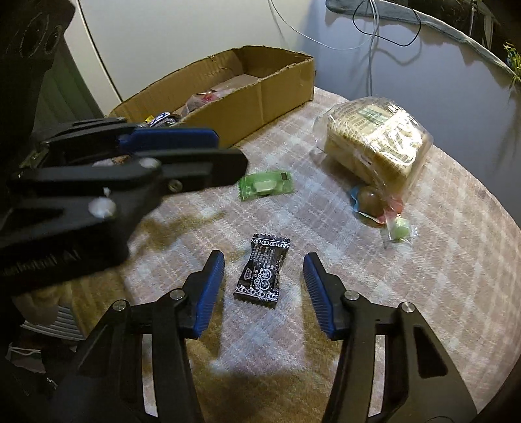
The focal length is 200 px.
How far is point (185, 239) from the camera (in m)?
0.155
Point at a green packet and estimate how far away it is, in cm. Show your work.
Location: (264, 184)
Edge pixels: (239, 189), (292, 179)
Apparent size = √((292 − 239)² + (189 − 179)²) = 54 px
True size ≈ 4.8 cm
Depth = focal length × true size / apparent size = 200 × 4.8 / 54 = 17.8 cm
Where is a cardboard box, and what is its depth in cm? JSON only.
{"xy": [285, 86], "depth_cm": 19.5}
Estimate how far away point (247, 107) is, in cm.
18.3
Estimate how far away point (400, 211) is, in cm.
13.4
